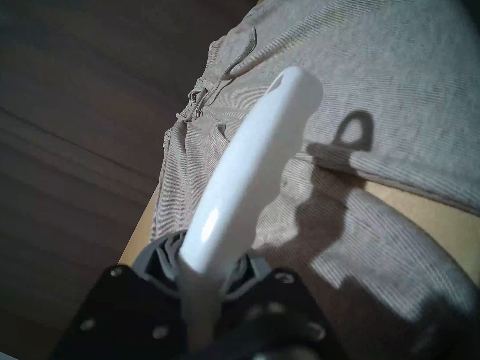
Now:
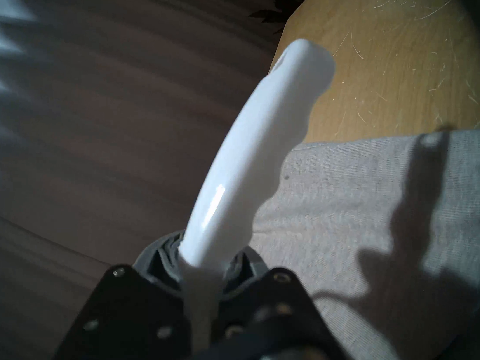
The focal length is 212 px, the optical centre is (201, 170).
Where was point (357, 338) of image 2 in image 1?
[386, 77]
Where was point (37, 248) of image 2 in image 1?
[20, 132]
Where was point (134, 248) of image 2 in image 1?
[121, 138]
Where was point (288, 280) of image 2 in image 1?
on the gripper
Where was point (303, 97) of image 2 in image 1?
moved
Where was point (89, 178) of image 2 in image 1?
[77, 59]
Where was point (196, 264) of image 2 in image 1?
moved
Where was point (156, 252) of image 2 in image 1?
on the gripper
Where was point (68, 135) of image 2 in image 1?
[58, 11]
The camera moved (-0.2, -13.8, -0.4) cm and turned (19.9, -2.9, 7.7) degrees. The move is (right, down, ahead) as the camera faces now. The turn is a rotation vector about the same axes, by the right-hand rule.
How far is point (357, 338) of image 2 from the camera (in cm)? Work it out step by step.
In image 1: (386, 77)
Lens distortion: too large to triangulate
Depth: about 10.9 cm
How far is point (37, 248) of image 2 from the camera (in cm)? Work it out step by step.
In image 1: (20, 132)
Lens distortion: too large to triangulate
Depth: about 98.2 cm
